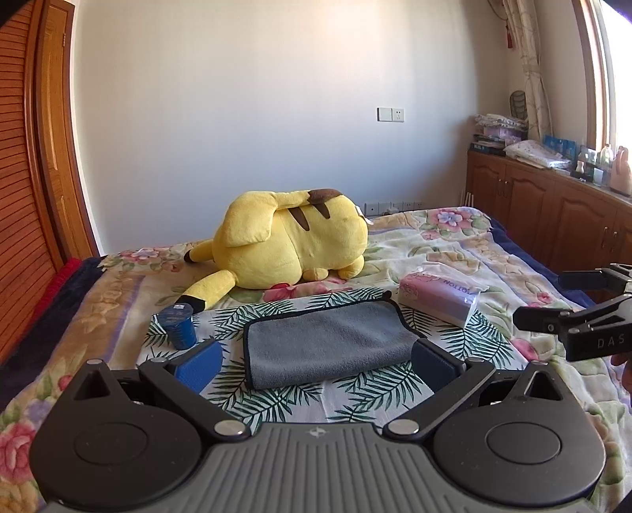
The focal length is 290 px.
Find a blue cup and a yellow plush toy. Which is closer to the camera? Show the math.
Blue cup: at (180, 326), depth ≈ 44.6 cm
Yellow plush toy: at (292, 241), depth ≈ 67.0 cm
Comparison: 44.6 < 67.0
Closer: blue cup
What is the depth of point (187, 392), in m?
0.073
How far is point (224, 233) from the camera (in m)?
0.598
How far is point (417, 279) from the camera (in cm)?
54.9
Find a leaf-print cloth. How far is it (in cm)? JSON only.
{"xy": [284, 399], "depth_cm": 38.4}
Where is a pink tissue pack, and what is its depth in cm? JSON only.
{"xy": [439, 298], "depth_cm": 51.0}
